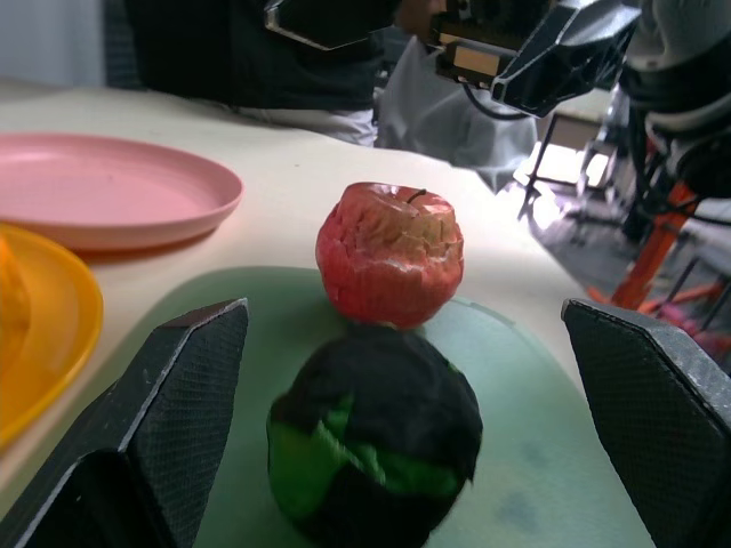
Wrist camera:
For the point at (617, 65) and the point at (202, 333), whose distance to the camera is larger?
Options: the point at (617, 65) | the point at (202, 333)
the point at (617, 65)
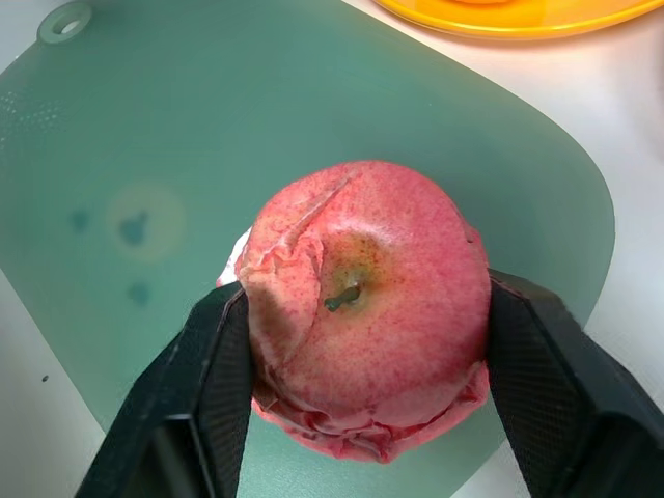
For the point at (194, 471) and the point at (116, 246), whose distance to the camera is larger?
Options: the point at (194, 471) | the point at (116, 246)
the point at (116, 246)
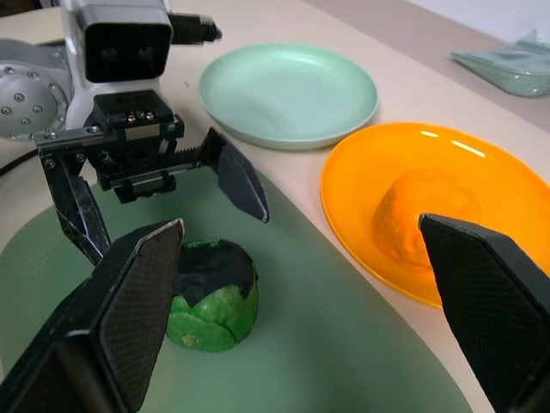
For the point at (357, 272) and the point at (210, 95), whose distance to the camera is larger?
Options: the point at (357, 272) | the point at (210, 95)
the point at (210, 95)
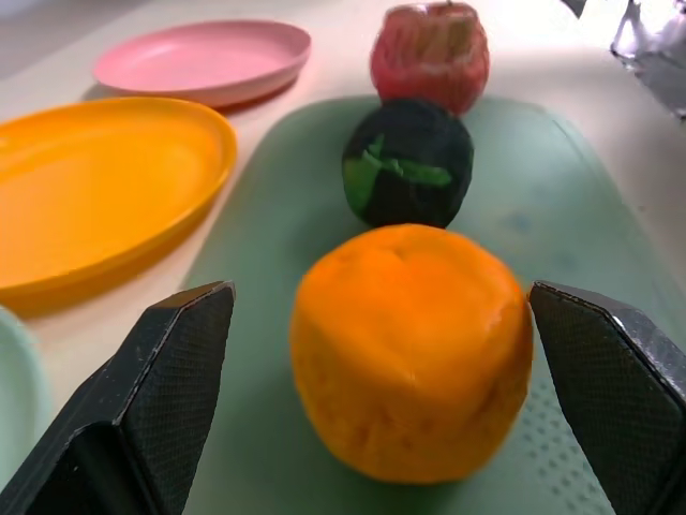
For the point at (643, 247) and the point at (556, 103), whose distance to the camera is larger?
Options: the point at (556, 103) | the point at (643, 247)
the point at (556, 103)
